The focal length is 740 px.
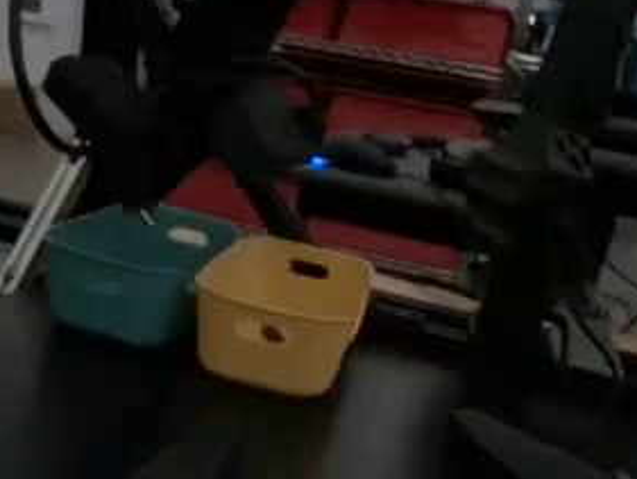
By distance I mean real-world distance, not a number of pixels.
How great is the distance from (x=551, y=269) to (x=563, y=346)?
0.196ft

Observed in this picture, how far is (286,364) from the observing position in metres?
0.444

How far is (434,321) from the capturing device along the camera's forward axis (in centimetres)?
60.7

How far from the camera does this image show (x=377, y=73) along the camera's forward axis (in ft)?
8.213

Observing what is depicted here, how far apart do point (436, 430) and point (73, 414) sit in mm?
216

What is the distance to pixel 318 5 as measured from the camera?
2.475m

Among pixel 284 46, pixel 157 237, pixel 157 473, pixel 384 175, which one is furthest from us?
pixel 284 46

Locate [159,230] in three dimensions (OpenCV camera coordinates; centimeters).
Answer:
(-13.7, -0.7, 62.6)

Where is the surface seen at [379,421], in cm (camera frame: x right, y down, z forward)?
(3.7, 11.2, 44.8)

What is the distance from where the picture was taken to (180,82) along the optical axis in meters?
0.440

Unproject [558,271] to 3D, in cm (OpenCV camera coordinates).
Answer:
(17.7, 2.5, 55.8)

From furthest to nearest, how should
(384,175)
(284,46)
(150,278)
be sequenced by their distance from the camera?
(284,46), (384,175), (150,278)

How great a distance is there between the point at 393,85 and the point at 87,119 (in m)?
2.179

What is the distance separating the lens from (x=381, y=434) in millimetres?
433

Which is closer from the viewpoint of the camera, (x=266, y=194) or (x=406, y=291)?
(x=266, y=194)

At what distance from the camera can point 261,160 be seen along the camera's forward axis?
42.9 cm

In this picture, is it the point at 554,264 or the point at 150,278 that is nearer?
the point at 150,278

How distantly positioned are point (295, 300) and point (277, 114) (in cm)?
18.4

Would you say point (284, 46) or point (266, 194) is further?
point (284, 46)

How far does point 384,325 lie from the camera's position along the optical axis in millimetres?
598

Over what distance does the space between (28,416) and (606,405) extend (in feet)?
1.295

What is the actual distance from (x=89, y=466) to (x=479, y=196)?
13.80 inches

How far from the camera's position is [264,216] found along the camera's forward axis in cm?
59.2
